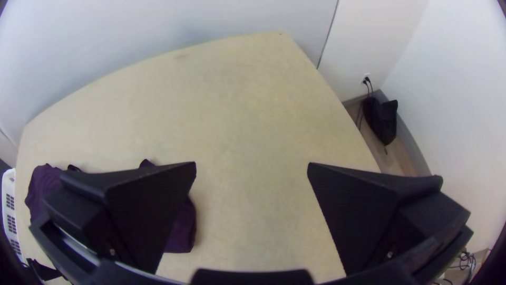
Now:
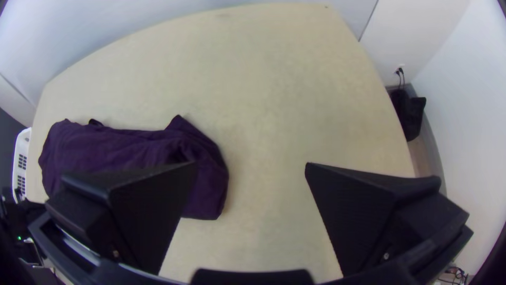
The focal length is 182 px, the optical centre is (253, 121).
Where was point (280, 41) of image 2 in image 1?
[234, 76]
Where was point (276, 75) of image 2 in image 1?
[232, 111]
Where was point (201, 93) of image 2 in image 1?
[164, 136]
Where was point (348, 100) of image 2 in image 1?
[304, 125]
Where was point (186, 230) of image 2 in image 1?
[167, 263]
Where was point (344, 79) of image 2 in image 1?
[299, 105]
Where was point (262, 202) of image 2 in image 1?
[231, 233]
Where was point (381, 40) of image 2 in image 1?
[342, 54]
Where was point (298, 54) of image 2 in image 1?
[252, 87]
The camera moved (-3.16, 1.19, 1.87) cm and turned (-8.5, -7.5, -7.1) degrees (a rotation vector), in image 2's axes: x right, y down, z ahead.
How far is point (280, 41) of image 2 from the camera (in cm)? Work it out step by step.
In image 1: (234, 76)
Lens distortion: too large to triangulate
Depth ≈ 34.8 cm
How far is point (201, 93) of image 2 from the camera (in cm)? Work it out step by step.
In image 1: (164, 136)
Lens distortion: too large to triangulate
Depth ≈ 30.3 cm
